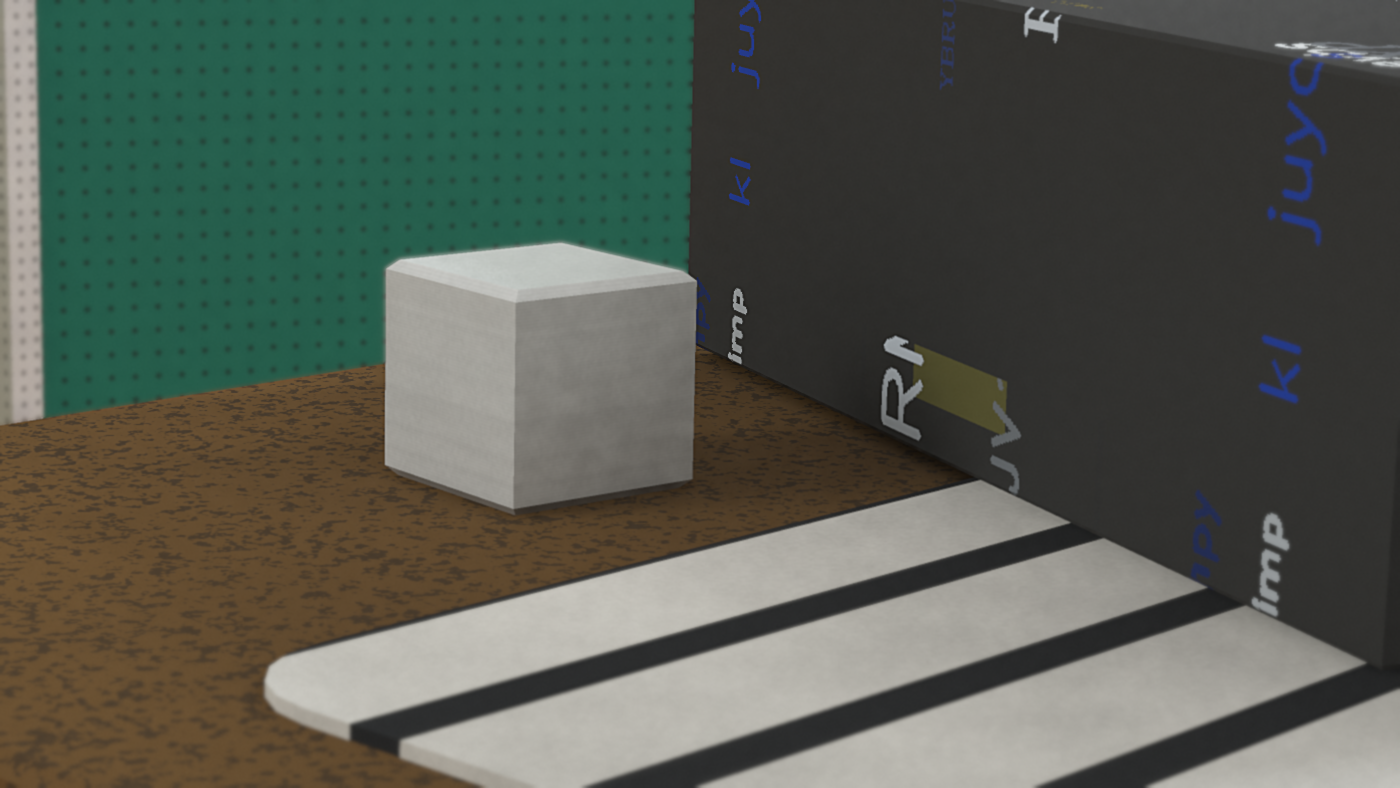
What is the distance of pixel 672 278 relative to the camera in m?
0.411

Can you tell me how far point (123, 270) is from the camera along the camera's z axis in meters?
3.279

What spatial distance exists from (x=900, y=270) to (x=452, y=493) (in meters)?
0.069

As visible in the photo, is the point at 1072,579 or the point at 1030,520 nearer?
the point at 1072,579

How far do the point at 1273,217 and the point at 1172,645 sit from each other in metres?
0.048

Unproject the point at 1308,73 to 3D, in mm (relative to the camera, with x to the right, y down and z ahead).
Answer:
(64, -34, 344)

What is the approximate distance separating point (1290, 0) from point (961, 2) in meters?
0.043

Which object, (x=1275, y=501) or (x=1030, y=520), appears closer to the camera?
(x=1275, y=501)

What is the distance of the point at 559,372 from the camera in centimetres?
40.1

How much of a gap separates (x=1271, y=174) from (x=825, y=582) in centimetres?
6.8

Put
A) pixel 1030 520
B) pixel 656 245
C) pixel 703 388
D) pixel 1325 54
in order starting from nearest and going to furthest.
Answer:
pixel 1325 54 < pixel 1030 520 < pixel 703 388 < pixel 656 245

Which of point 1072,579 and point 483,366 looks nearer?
point 1072,579

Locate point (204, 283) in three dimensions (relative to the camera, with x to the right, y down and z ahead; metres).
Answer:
(-0.505, -0.113, 3.311)

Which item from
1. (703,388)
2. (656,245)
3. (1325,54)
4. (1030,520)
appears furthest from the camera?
(656,245)

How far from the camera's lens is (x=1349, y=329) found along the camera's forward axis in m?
0.340

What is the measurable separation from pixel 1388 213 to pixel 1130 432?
5.9 cm

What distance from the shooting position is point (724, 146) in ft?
1.597

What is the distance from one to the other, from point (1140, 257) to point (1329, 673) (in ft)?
0.203

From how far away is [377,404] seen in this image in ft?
1.523

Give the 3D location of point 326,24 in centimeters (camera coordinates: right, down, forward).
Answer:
(-38.0, -37.6, 330.3)

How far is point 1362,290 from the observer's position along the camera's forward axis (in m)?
0.337

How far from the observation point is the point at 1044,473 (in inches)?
15.84

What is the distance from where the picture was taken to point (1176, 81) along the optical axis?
14.50 inches
